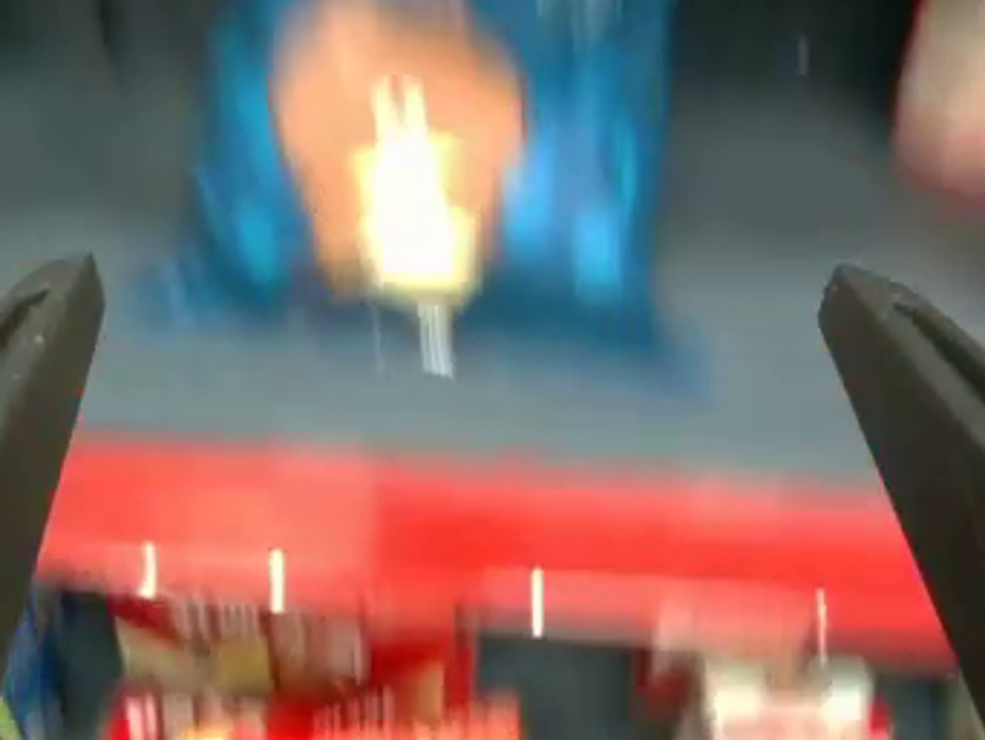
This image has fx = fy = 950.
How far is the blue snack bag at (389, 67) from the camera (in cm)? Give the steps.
Actual size ≈ 15.4 cm
Opposite edges: (213, 50), (664, 94)
Apparent size = √((664 − 213)² + (94 − 50)²) = 453 px
Depth = focal length × actual size ÷ apparent size = 950 × 15.4 ÷ 453 = 32.3 cm
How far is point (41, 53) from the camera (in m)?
0.52
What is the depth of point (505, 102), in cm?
30.7
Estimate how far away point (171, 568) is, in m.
0.31
